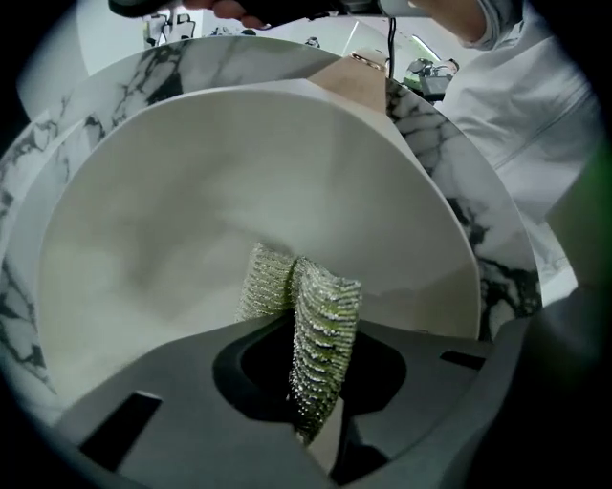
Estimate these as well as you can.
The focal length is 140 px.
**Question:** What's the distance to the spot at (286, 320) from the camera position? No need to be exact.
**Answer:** Roughly 9 cm from the viewpoint.

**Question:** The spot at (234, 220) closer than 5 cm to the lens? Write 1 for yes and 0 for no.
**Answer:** 0

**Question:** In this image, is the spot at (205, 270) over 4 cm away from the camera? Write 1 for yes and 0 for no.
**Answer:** 1

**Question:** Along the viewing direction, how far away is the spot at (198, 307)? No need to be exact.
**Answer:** Depth: 9 cm.

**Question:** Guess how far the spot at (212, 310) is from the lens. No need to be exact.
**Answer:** It's roughly 10 cm from the lens.

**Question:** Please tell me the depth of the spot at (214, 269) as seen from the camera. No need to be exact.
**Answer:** Looks like 10 cm.

